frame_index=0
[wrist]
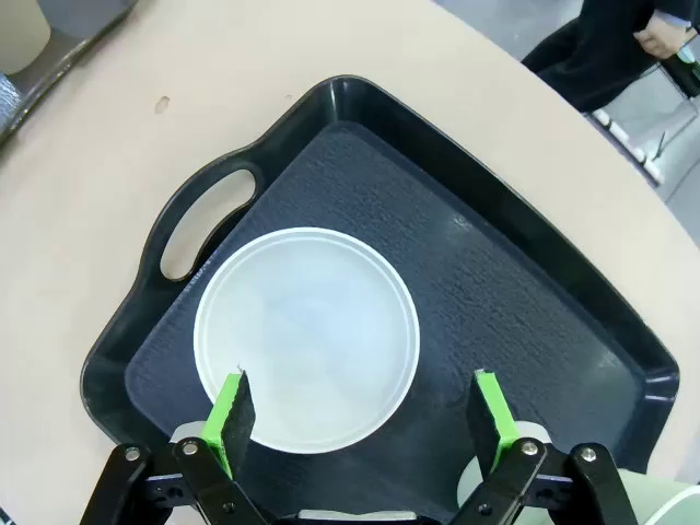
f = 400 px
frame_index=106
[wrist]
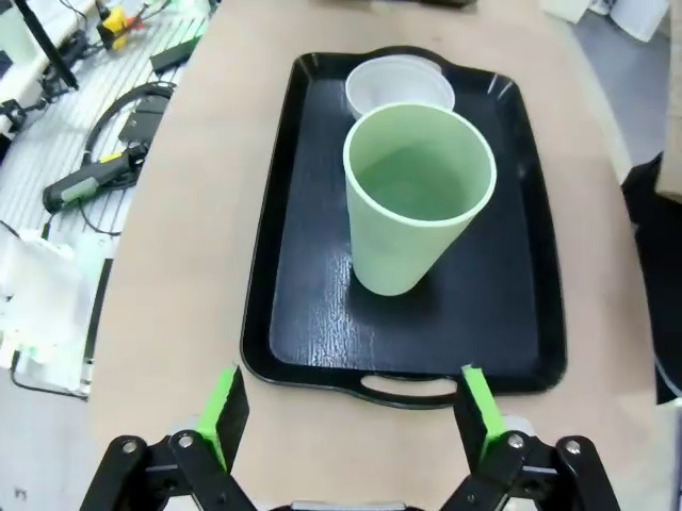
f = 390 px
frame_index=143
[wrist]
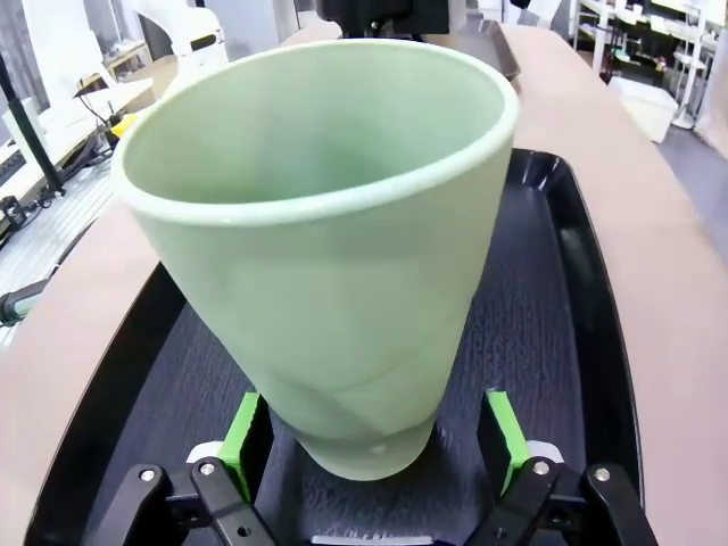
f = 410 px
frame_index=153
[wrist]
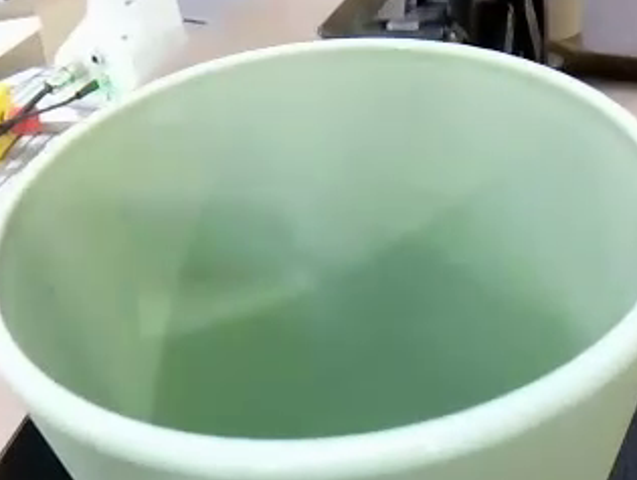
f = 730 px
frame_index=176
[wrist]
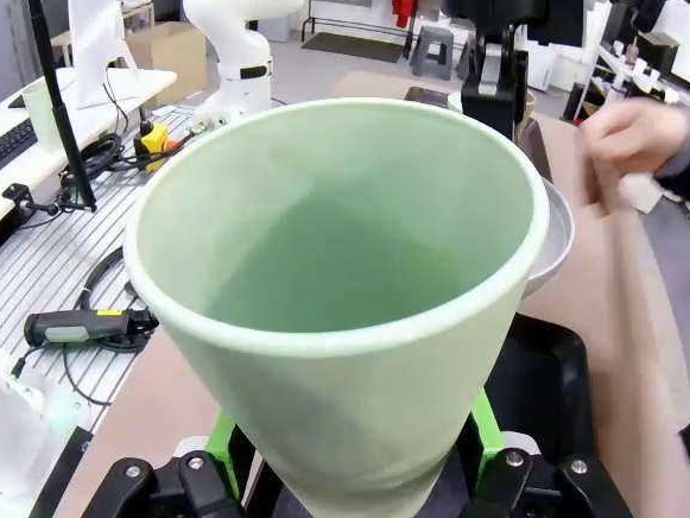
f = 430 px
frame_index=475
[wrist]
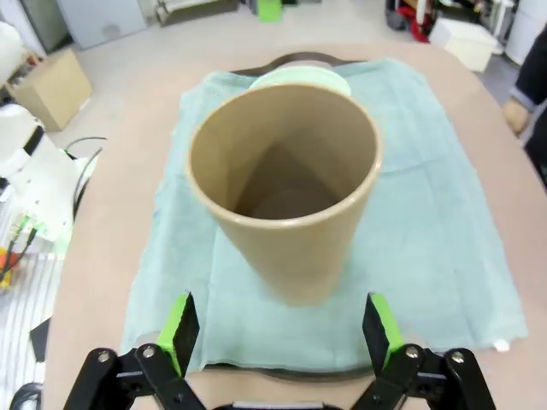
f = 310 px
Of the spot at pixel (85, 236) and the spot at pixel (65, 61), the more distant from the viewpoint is the spot at pixel (65, 61).
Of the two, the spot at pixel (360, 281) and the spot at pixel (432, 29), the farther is the spot at pixel (432, 29).
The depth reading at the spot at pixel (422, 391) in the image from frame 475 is 8.5 cm.
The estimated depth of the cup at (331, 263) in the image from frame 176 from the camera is 13.2 cm.
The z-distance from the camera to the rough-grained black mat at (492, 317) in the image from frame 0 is 26.3 cm.
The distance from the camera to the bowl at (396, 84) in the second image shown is 40.8 cm.
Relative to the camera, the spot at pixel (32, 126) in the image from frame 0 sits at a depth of 24.2 cm.
